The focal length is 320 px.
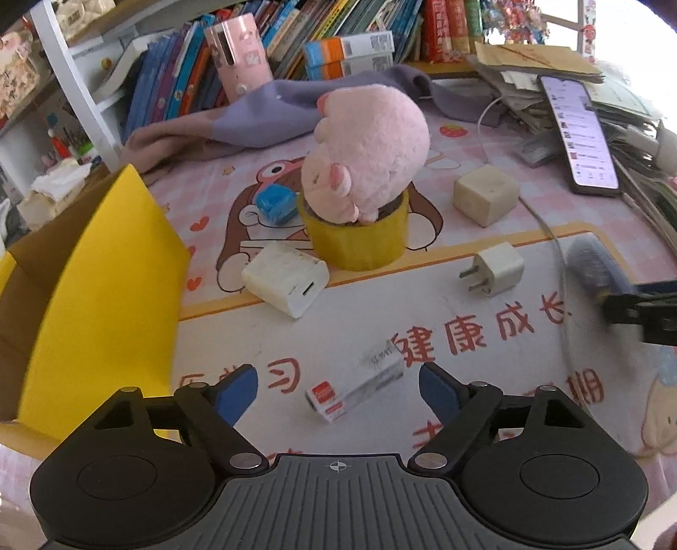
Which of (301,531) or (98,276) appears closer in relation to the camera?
(301,531)

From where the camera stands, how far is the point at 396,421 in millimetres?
170

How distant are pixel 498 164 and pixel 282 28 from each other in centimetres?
42.2

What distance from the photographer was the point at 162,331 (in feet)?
0.711

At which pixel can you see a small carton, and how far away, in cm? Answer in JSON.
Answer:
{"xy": [353, 391], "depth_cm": 16.3}

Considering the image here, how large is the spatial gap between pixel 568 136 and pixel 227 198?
0.401 m

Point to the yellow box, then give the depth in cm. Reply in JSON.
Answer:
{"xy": [85, 296], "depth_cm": 14.0}

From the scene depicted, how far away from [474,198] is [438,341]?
125mm

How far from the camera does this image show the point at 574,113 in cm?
24.6

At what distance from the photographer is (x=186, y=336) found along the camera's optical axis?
0.233 meters

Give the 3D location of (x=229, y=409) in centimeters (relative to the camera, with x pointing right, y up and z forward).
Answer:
(-4.1, -4.4, 10.7)

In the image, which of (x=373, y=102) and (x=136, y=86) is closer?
(x=373, y=102)

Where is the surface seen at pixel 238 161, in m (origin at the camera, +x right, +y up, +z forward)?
(-0.141, 0.181, 0.395)

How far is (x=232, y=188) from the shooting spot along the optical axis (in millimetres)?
354

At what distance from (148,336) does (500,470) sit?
22.5 cm

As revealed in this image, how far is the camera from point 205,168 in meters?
0.409

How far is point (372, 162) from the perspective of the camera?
6.95 inches

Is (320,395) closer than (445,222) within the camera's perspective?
Yes

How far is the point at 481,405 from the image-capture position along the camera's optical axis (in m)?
0.081
